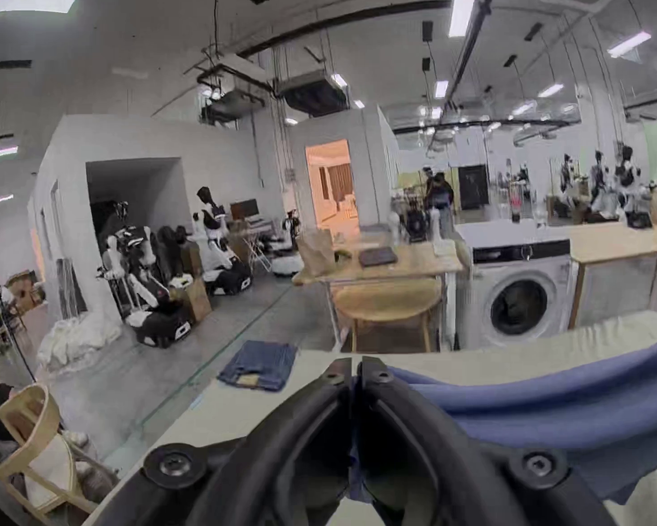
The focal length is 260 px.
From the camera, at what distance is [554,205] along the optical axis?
445.4cm

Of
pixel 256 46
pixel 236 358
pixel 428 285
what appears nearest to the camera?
pixel 236 358

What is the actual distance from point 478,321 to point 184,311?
8.887 feet

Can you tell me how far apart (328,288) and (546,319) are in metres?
1.400

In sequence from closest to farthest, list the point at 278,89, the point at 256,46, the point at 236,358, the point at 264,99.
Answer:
the point at 236,358, the point at 256,46, the point at 278,89, the point at 264,99

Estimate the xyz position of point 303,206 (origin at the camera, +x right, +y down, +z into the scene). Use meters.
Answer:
(-0.654, -1.451, 6.469)

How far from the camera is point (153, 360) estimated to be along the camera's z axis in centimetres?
205.7

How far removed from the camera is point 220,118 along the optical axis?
16.134ft

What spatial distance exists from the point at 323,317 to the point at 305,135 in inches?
199.76

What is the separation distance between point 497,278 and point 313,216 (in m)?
5.681

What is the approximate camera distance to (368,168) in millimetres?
5789

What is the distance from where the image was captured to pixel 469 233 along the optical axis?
52.40 inches

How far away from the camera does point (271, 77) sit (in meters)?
3.703

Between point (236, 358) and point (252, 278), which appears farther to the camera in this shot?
point (252, 278)

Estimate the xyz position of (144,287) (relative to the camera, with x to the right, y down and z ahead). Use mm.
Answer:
(-1933, 283, 2247)

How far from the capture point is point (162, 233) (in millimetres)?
3991

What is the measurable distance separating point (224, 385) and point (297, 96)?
207.84 inches

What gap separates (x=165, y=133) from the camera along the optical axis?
11.886 ft

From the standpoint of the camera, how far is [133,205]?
4520 mm

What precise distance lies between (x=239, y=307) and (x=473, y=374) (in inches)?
111.83

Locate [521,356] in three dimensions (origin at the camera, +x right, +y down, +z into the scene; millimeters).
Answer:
(671, 345, 693)

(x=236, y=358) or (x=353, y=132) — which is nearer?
(x=236, y=358)

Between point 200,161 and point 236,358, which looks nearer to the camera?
point 236,358
